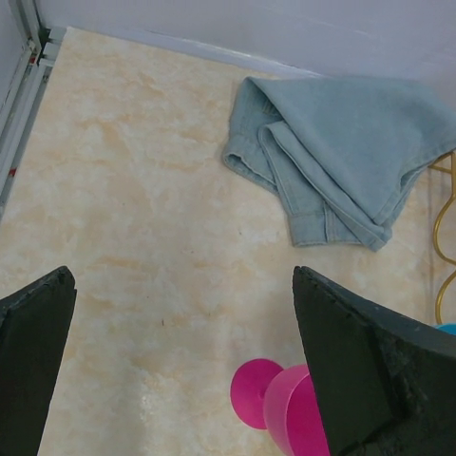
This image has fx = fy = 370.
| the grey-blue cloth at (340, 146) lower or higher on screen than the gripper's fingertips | Higher. |
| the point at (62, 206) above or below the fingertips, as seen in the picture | Above. |
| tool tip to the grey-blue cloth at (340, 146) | 43.0 centimetres. |
